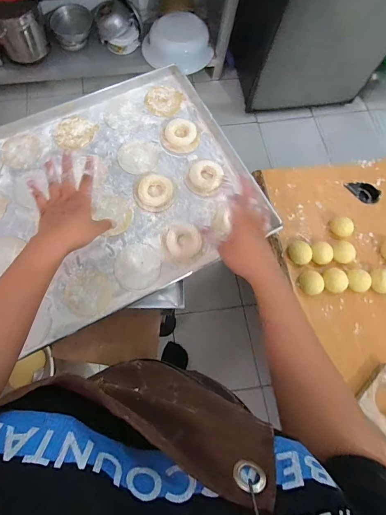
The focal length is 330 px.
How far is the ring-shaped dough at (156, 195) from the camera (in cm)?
59.5
